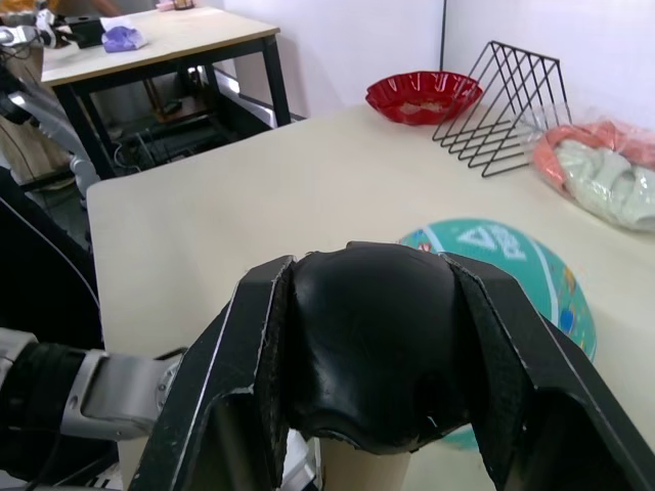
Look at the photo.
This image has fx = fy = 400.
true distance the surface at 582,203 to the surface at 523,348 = 586 millimetres
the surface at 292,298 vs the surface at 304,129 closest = the surface at 292,298
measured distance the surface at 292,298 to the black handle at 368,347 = 19 millimetres
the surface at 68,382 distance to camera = 283 millimetres
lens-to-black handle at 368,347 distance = 69 millimetres
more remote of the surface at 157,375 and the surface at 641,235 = the surface at 641,235
